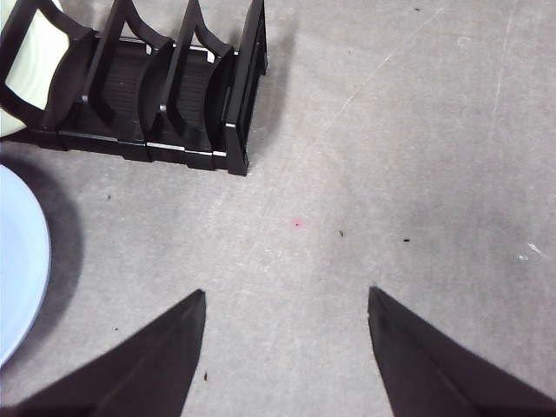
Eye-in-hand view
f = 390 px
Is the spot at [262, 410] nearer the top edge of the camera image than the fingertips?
no

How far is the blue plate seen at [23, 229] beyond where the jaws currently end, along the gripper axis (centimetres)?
17.6

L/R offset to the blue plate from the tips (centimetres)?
left: 20.4

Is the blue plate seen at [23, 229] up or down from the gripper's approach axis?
down

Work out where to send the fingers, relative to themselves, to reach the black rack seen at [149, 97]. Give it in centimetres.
left: 11.2, then up: 3.9, then forward: 23.1

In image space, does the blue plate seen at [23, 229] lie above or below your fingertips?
above

